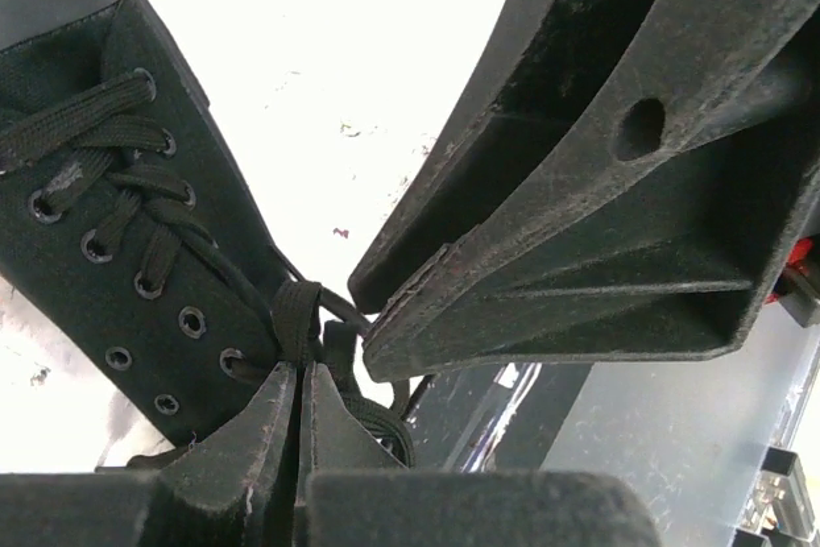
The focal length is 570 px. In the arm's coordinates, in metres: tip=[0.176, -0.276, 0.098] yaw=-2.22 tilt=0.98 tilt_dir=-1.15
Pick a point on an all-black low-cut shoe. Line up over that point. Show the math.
All-black low-cut shoe: pixel (23, 88)
Spot straight below the gripper: (175, 342)
Gap right in the picture ≈ -0.059 m
Gap up in the picture ≈ 0.072 m
Picture right, in the arm's axes = (cos(yaw), sin(yaw)) = (cos(-2.22), sin(-2.22)) = (-0.605, -0.797)
Picture up, in the arm's axes = (-sin(yaw), cos(yaw)) = (0.797, -0.605)
Move = gap right × picture right + gap up × picture up = -0.059 × (-0.605, -0.797) + 0.072 × (0.797, -0.605) = (0.093, 0.003) m
New position = tip + move = (0.176, -0.276) + (0.093, 0.003) = (0.269, -0.273) m
Length of the move = √(0.093² + 0.003²) = 0.093 m
Lined up already (within 0.02 m)? 0.093 ≥ 0.02, so no
